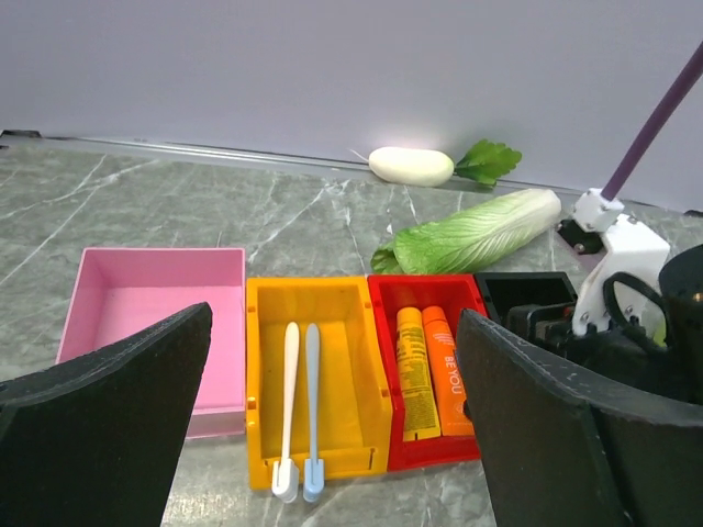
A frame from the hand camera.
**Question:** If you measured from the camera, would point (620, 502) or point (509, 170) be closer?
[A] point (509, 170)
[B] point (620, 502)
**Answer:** [B]

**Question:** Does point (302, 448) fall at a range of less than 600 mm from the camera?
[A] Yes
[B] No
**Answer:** [A]

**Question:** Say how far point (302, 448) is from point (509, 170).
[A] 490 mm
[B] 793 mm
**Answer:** [A]

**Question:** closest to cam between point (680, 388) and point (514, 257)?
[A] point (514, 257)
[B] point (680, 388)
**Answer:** [B]

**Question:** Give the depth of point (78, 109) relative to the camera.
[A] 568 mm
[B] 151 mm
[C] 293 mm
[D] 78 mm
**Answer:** [A]

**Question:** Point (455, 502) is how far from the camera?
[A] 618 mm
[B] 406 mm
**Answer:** [B]

